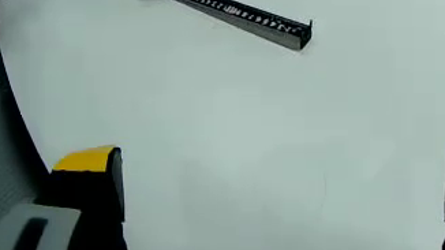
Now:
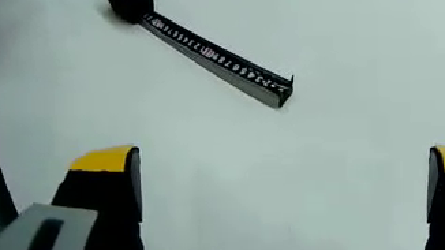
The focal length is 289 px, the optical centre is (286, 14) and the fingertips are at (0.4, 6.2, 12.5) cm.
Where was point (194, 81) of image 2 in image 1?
[217, 37]
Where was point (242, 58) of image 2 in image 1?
[264, 11]
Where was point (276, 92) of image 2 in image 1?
[297, 36]
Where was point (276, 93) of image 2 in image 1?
[297, 36]
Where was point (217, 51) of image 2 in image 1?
[240, 7]
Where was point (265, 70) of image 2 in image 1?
[285, 19]
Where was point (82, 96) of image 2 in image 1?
[110, 58]
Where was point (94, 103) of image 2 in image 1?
[123, 62]
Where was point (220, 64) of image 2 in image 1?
[243, 18]
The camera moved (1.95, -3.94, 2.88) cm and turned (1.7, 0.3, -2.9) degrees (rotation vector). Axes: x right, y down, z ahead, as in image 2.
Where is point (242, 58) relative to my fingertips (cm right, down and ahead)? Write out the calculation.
Same point in image 1: (264, 11)
Lens distortion: small
Corrected for the turn = (264, 11) rotated by (-1.7, -0.3, 2.9) degrees = (262, 18)
Parallax in y = 18 − 58 = -40 px
Pixels from centre = 18 − 14 = 4 px
Depth = (focal length × move down − pixels from centre × move ahead) ÷ parallax = (289 × (-3.94) − 4 × 2.88) ÷ (-40) = (-1138.66 − 11.52) ÷ (-40) = -1150.18 ÷ (-40) = 28.8 cm
Right of the camera = (x − centre x) × depth ÷ focal length = (242 − 286) × 28.8 ÷ 289 = -4.4 cm
Down from the camera = (y − centre y) × depth ÷ focal length = (58 − 14) × 28.8 ÷ 289 = 4.4 cm
Offset = (right, down, depth) − fingertips = (-4.4, 4.4, 28.8) − (0.4, 6.2, 12.5) = (-4.8, -1.8, 16.3) cm
Would closing now pinch that exact spot? no
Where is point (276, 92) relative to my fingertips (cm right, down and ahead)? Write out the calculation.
Same point in image 1: (297, 36)
Lens distortion: small
Corrected for the turn = (297, 36) rotated by (-1.7, -0.3, 2.9) degrees = (294, 45)
Parallax in y = 45 − 92 = -47 px
Pixels from centre = 45 − 14 = 31 px
Depth = (focal length × move down − pixels from centre × move ahead) ÷ parallax = (289 × (-3.94) − 31 × 2.88) ÷ (-47) = (-1138.66 − 89.28) ÷ (-47) = -1227.94 ÷ (-47) = 26.1 cm
Right of the camera ≈ -1.0 cm
Down from the camera ≈ 7.3 cm
Offset = (right, down, depth) − fingertips = (-1.0, 7.3, 26.1) − (0.4, 6.2, 12.5) = (-1.4, 1.1, 13.6) cm
Would closing now pinch that exact spot? no
